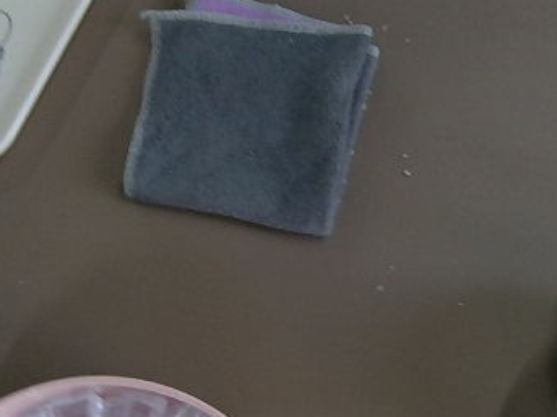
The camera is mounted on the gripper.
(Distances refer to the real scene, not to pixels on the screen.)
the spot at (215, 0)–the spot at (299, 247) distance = 15.1 cm
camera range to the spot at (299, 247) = 43.0 cm
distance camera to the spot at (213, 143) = 43.4 cm
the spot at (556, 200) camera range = 42.2 cm
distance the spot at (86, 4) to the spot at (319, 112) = 15.4 cm
